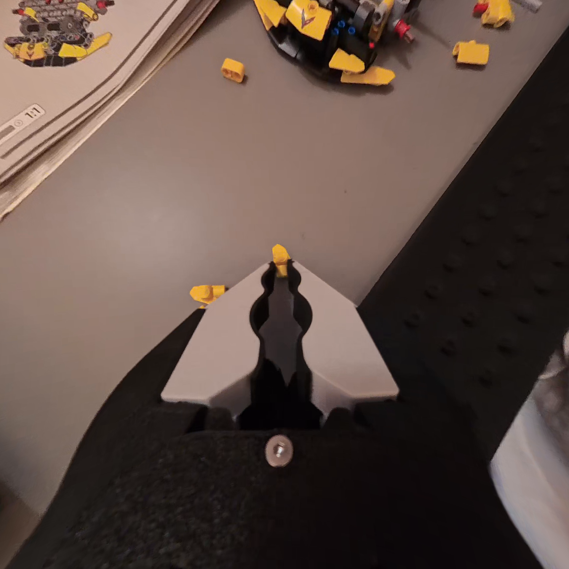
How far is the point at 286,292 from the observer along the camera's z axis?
0.16 metres

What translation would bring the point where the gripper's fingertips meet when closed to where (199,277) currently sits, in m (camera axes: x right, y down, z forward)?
(-0.054, 0.010, 0.000)

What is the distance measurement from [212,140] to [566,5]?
1.068ft

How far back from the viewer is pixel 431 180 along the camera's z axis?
17.4 centimetres

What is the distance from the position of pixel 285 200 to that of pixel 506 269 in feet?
0.47

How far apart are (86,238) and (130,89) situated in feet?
0.35

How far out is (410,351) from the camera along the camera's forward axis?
0.439ft

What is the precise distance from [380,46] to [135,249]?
23.6cm

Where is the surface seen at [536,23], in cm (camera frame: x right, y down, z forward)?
(21.1, -21.8, 19.9)

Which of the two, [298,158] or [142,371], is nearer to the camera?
[142,371]

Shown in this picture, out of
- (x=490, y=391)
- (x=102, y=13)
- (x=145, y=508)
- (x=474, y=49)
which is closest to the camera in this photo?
(x=145, y=508)

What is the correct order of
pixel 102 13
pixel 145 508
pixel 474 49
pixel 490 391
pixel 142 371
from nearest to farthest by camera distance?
pixel 145 508
pixel 142 371
pixel 490 391
pixel 102 13
pixel 474 49

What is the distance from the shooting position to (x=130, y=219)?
153mm

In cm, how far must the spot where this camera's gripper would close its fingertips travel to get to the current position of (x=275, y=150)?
8.1

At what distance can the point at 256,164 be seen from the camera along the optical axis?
164 mm

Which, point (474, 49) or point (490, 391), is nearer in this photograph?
point (490, 391)

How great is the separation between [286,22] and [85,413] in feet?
0.93

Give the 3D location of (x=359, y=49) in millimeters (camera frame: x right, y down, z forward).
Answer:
(50, -156, 158)

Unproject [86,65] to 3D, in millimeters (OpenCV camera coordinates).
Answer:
(-131, -145, 158)

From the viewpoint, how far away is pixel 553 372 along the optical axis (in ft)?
0.49

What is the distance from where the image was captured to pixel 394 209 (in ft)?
0.55

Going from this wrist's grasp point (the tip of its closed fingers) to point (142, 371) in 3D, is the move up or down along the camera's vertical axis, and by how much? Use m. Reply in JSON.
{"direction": "down", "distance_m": 0.040}

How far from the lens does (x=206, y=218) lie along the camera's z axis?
0.515 feet

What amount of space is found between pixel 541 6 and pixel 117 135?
35.9cm

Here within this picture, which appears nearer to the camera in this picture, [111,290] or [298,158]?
[111,290]

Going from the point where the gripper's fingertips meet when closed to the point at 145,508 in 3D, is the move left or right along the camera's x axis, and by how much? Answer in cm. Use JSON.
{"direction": "left", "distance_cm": 2.4}

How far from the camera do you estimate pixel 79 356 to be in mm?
141
